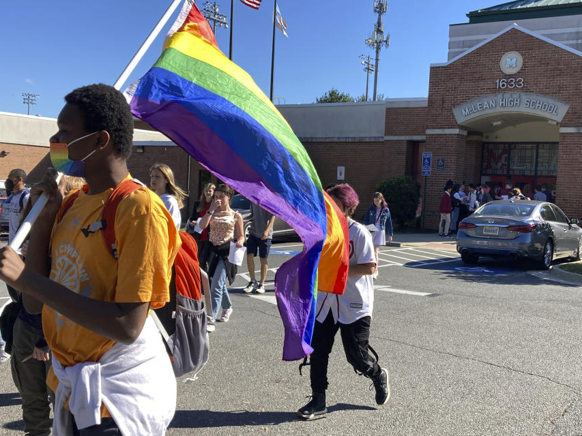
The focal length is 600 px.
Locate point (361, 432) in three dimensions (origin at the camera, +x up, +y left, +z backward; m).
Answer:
(-1.55, -0.51, -4.31)

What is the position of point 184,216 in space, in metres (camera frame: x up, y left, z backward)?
(0.05, 4.89, -27.56)

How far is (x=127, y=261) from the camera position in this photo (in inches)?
77.4

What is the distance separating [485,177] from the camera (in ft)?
85.1

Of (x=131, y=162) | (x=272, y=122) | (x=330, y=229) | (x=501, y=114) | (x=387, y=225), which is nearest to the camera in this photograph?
(x=272, y=122)

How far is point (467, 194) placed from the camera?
2294 cm

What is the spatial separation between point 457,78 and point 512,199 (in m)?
9.71

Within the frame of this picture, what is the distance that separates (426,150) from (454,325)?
17.3m

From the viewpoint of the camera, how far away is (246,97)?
307 centimetres

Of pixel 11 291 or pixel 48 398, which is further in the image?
pixel 11 291

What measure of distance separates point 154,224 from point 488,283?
405 inches

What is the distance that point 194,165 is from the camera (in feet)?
101

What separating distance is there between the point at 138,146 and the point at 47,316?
32.4 metres

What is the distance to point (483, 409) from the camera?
4.77m

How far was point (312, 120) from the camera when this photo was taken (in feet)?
93.2

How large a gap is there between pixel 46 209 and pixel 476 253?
42.1 ft

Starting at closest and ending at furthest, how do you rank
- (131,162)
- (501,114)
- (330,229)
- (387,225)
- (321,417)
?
(330,229), (321,417), (387,225), (501,114), (131,162)

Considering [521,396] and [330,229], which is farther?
[521,396]

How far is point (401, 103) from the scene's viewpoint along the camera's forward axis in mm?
25342

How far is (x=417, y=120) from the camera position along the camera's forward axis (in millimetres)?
24943

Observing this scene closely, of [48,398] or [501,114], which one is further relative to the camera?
[501,114]

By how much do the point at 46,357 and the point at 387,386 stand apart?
2.64m

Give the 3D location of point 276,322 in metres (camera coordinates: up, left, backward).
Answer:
(-1.33, 0.18, -7.62)
